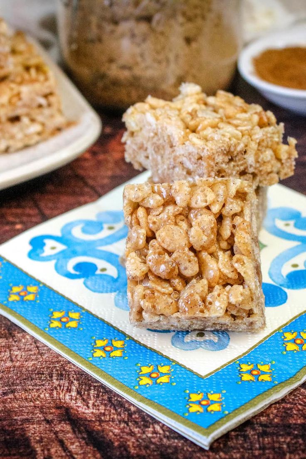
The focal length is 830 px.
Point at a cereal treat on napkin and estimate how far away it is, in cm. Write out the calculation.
Position in the image: (206, 138)
Opposite edges: (127, 128), (296, 150)
Size in pixels = √((296 − 127)² + (150 − 128)²) = 170 px
Real size ≈ 6.4 cm
Distance from the camera = focal length × real size / size in pixels = 830 × 6.4 / 170 = 31.2 cm
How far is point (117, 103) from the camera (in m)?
0.438
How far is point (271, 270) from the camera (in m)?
0.312
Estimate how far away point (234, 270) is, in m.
0.273
